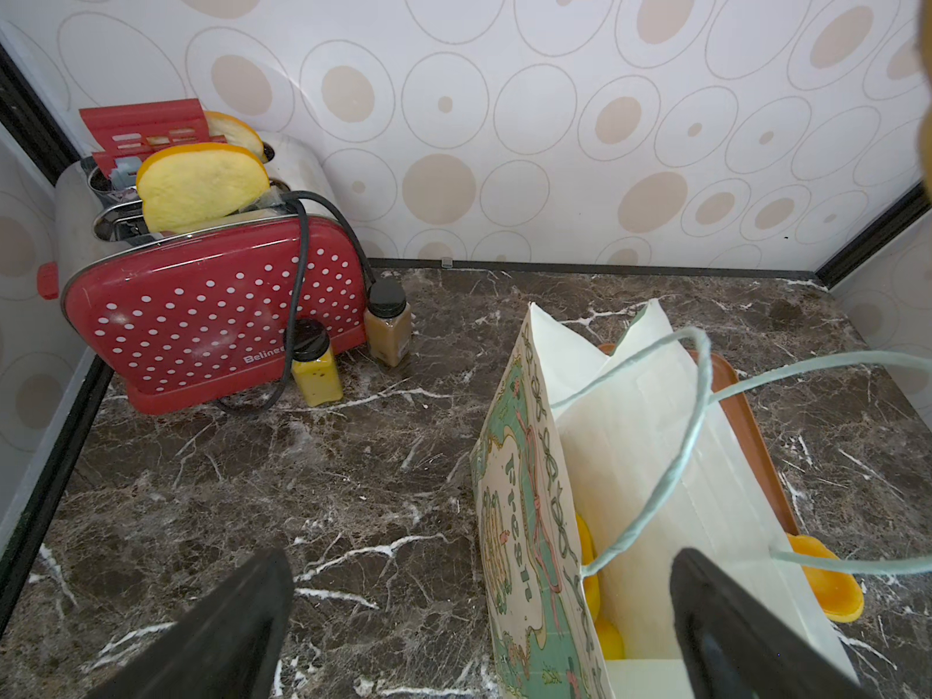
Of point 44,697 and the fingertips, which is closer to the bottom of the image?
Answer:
Point 44,697.
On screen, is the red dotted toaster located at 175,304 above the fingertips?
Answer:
Yes.
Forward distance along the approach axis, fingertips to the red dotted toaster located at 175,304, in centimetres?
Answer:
Approximately 25.6 centimetres.
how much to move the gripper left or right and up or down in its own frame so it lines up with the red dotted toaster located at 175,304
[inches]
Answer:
10.2 inches to the left, 1.3 inches down.
